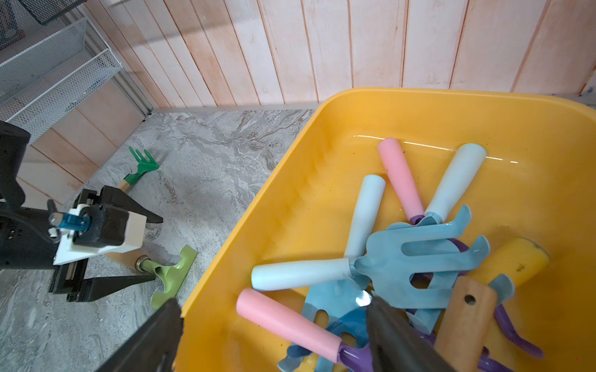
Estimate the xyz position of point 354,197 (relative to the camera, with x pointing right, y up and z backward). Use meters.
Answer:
(0.068, -0.013, -0.296)

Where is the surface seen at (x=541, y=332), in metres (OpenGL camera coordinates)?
(0.177, -0.100, -0.192)

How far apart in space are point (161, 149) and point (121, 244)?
396 mm

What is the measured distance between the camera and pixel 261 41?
1.442ft

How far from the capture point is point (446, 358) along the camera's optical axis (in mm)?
167

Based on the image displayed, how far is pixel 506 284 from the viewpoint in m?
0.170

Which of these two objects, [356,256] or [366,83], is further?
[366,83]

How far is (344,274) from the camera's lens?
21.9 centimetres

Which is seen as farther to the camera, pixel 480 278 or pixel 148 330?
pixel 480 278

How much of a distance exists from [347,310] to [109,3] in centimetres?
75.9

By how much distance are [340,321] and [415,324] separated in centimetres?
6.0

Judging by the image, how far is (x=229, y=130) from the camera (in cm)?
48.6

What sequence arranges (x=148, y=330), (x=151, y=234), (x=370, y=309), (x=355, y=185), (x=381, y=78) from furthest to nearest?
(x=381, y=78) > (x=151, y=234) > (x=355, y=185) > (x=370, y=309) > (x=148, y=330)

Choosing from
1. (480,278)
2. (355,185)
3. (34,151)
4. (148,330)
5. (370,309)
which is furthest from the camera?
(34,151)

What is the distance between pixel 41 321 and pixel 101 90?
52.0 centimetres

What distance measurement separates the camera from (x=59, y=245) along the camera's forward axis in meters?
0.208

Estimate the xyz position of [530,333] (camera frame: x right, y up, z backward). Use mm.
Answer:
(172, -103, -194)

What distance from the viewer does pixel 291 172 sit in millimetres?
279

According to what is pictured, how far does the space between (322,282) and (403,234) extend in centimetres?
8.8

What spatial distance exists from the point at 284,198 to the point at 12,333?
470 mm

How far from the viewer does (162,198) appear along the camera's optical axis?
0.416 metres

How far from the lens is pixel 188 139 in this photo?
1.691 feet

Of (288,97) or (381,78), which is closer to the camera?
(381,78)
